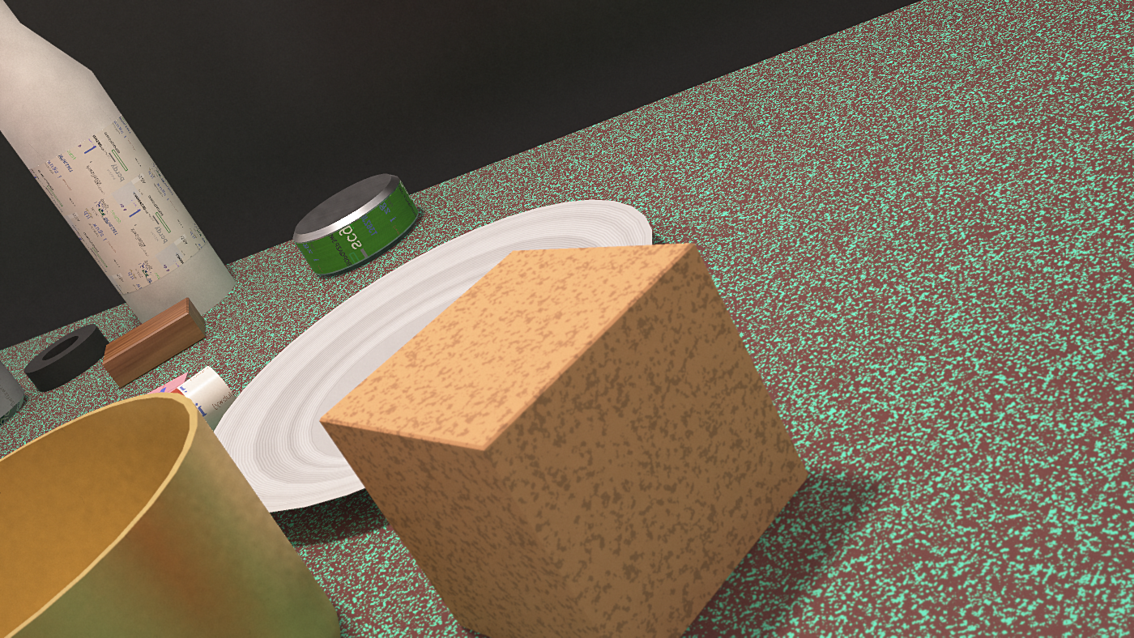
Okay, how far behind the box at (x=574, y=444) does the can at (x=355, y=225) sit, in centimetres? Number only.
47.6
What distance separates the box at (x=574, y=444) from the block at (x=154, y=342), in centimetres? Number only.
58.7
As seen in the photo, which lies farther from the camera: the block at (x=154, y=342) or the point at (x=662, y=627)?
block at (x=154, y=342)
